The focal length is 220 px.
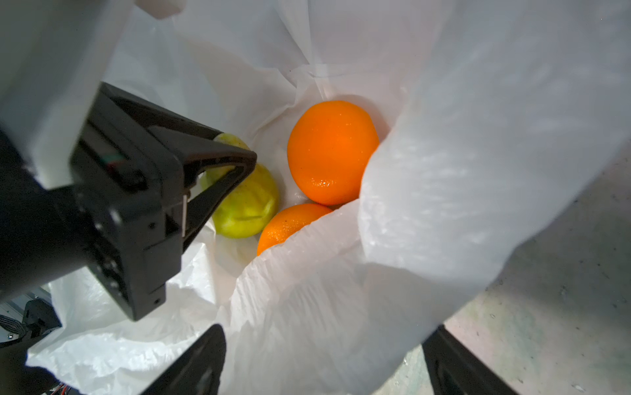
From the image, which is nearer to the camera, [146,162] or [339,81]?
[146,162]

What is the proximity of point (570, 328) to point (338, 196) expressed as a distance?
18.0cm

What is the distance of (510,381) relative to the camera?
0.16m

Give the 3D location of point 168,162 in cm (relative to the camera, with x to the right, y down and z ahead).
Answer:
(-5.1, -1.4, 7.5)

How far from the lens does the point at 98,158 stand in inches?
2.60

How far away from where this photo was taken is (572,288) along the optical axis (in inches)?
6.00

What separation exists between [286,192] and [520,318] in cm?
20.5

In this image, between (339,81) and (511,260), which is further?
(339,81)

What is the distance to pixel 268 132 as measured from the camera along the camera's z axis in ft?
0.74

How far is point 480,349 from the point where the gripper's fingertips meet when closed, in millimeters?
149

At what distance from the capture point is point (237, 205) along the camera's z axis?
17.3cm

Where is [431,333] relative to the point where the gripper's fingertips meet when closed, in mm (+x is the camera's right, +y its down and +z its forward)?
(50, 2, 5)

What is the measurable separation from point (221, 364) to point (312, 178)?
0.11 metres

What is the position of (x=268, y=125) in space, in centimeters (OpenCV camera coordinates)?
(-5.4, -7.7, 22.6)

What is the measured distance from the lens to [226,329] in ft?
0.40

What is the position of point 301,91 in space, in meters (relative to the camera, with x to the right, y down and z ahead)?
(-0.018, -0.105, 0.216)

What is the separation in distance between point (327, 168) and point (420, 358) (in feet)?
0.52

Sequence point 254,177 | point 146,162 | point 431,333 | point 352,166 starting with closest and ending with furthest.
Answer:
point 146,162 → point 431,333 → point 352,166 → point 254,177

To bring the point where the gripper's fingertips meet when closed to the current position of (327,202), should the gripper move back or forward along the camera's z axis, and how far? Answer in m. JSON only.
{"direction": "forward", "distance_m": 0.070}

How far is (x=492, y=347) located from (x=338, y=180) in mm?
161

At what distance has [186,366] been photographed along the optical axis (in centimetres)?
7.3

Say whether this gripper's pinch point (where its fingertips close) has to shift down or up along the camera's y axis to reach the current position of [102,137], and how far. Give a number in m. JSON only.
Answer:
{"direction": "up", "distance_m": 0.071}

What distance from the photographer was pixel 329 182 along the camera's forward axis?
15.4cm

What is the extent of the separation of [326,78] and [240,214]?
14.2 centimetres

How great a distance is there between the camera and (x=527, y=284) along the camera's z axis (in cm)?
16.0

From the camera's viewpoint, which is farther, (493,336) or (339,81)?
(339,81)

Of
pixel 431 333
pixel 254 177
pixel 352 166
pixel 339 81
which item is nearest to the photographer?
pixel 431 333
